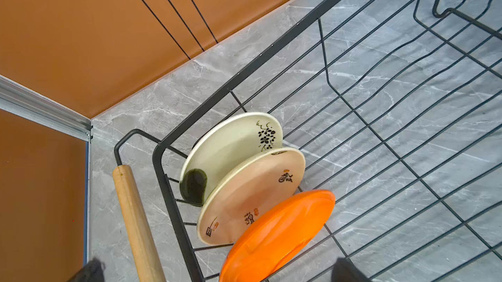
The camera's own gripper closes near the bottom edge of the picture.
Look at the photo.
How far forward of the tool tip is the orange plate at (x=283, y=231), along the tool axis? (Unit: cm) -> Roughly 11.5 cm ahead of the tips.
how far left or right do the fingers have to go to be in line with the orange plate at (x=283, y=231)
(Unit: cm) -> About 7.0 cm right, I think.
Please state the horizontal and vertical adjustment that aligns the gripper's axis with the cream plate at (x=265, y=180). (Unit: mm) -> Go 63 mm right and 90 mm down.
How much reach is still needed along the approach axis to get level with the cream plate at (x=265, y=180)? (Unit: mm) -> It's 184 mm.
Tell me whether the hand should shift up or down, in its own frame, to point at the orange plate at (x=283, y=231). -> Shift down.
